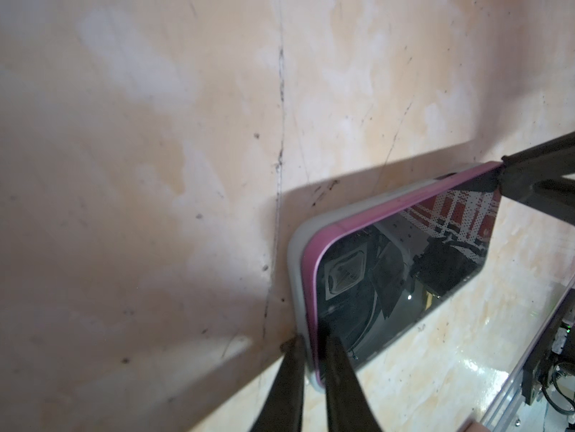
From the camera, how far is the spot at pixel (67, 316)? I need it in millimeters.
68 millimeters

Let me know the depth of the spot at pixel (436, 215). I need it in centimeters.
10.6 centimeters

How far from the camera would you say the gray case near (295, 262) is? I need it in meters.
0.088 meters

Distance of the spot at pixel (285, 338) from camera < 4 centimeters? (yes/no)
no

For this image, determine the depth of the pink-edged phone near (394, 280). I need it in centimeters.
10.4 centimeters

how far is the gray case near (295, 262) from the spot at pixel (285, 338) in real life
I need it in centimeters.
3.5 centimeters

